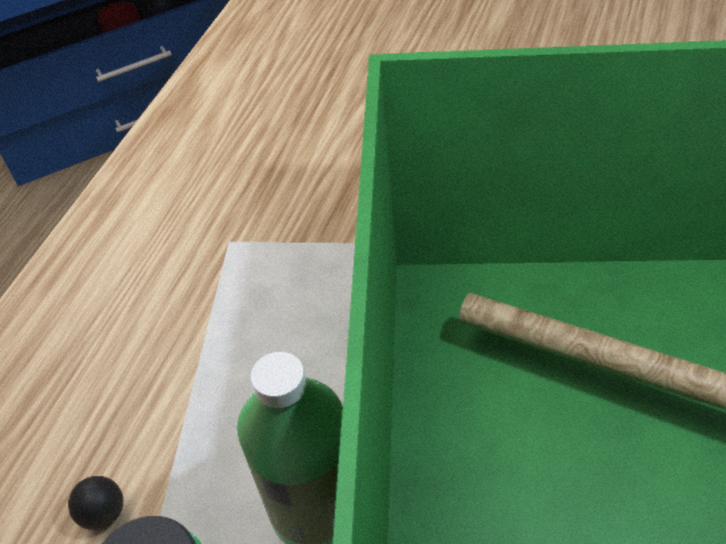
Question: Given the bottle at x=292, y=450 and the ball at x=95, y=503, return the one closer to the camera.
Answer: bottle

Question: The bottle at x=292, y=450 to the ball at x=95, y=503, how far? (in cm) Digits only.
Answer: 18.6

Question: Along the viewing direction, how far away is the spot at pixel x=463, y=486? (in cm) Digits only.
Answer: 62.6

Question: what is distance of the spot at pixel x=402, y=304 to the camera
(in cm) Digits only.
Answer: 73.9

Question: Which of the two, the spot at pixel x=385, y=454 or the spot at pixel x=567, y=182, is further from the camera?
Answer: spot at pixel x=567, y=182

